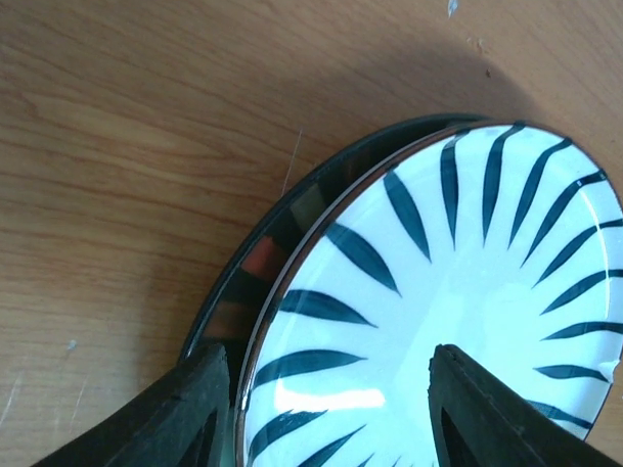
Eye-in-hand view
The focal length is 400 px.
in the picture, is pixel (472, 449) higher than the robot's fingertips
no
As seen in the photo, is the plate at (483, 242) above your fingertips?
yes
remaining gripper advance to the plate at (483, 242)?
about 3.0 inches
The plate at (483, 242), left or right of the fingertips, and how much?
right by 2.5 inches
